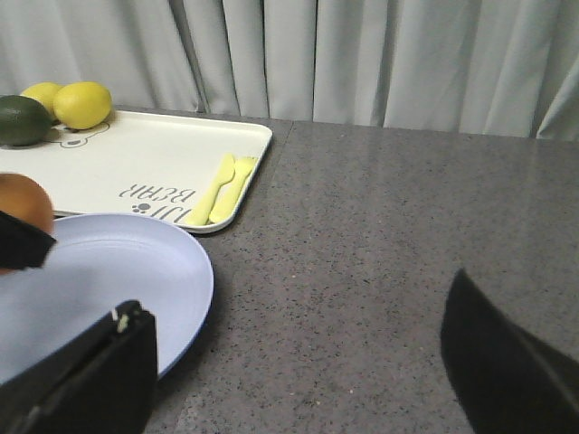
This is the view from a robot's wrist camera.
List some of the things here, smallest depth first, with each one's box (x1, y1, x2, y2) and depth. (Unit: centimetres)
- white plate: [0, 213, 214, 383]; 42.4 cm
- yellow plastic utensil: [185, 153, 235, 226]; 48.1 cm
- yellow plastic utensil: [209, 157, 257, 223]; 49.3 cm
- white tray: [0, 110, 272, 233]; 57.9 cm
- green avocado: [0, 95, 52, 146]; 58.5 cm
- yellow lemon: [53, 81, 112, 129]; 62.9 cm
- yellow lemon: [21, 81, 63, 119]; 64.3 cm

